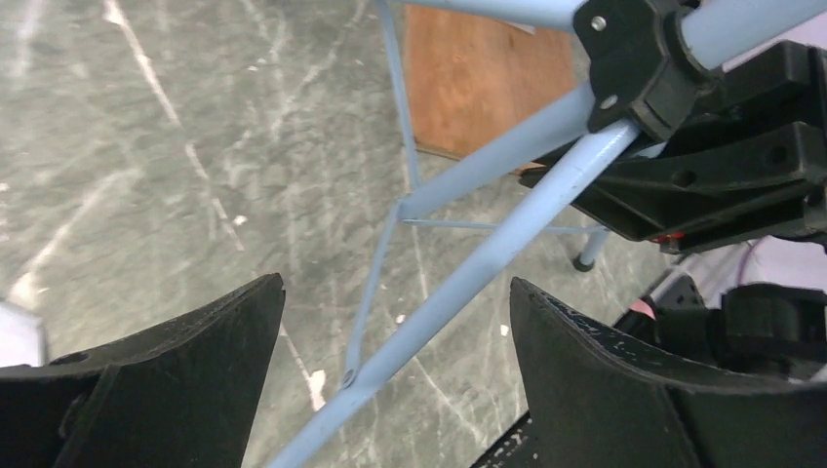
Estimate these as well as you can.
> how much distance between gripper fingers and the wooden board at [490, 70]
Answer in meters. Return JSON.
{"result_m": 0.351}
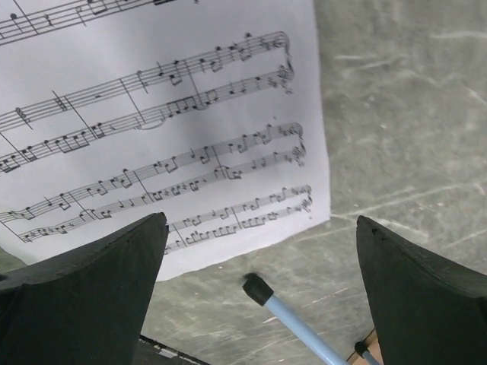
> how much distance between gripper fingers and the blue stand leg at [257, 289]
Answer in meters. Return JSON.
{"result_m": 0.164}
